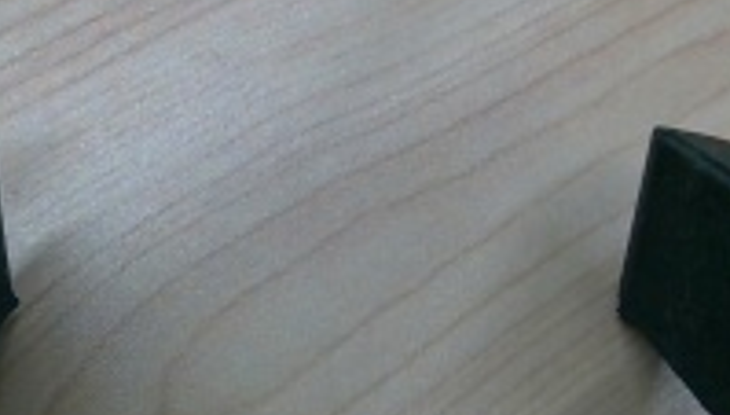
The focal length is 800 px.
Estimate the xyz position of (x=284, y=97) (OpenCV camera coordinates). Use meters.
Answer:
(-0.012, -0.015, 0.111)

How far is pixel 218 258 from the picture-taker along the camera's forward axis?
101 millimetres

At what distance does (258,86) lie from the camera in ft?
0.37

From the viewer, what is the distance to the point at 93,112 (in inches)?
4.20

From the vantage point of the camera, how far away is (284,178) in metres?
0.11

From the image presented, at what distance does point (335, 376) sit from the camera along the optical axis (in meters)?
0.10

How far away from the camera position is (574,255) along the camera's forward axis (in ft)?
0.35

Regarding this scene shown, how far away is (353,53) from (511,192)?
0.03 metres

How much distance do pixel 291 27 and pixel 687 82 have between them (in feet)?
0.19

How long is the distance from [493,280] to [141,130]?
5.1cm

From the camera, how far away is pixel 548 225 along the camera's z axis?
0.356 ft

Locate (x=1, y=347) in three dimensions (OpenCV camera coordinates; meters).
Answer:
(-0.044, 0.017, 0.093)

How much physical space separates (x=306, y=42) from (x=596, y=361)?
58mm

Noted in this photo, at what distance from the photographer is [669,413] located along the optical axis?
100 mm

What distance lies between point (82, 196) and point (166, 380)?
2.7 cm

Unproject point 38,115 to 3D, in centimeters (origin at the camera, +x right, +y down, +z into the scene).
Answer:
(-4.5, -1.3, 10.5)

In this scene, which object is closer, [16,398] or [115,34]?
[16,398]

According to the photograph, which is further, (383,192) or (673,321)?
(383,192)

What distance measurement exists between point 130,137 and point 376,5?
42mm

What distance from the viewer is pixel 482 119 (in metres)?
0.11
